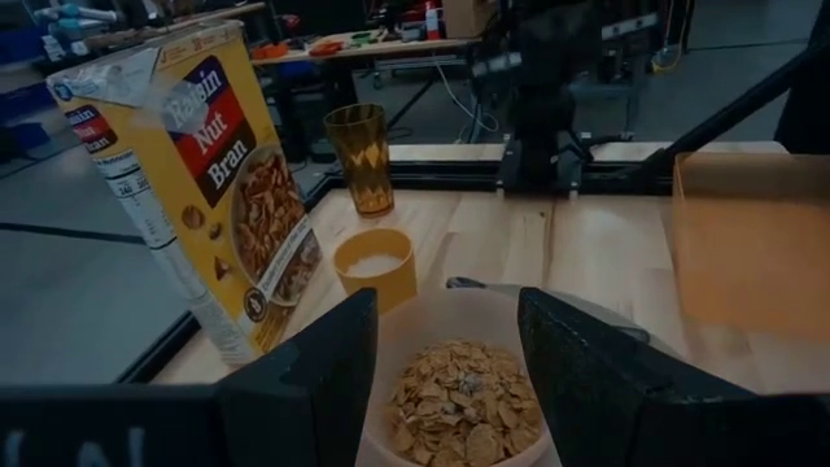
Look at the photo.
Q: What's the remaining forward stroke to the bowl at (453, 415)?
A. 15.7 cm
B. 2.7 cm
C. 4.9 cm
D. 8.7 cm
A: A
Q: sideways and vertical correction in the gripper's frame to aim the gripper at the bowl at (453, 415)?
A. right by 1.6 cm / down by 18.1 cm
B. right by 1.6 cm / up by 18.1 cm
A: A
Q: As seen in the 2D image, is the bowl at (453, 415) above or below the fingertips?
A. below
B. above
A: A
